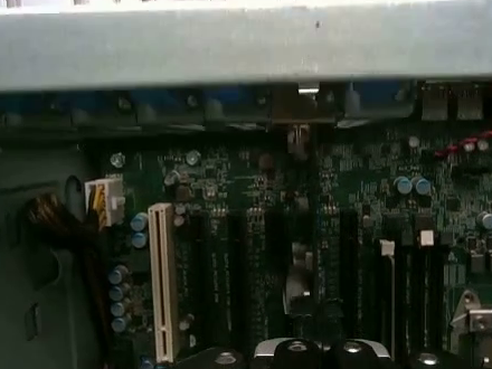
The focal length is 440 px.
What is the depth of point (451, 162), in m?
0.240
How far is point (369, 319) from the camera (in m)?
0.247
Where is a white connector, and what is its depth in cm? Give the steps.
Location: (109, 199)
Opposite edges: (105, 179), (105, 226)
Apparent size = 226 − 179 = 47 px
Physical size ≈ 2.4 cm
Distance = focal length × physical size ÷ apparent size = 440 × 2.4 ÷ 47 = 22.5 cm
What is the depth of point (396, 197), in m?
0.242
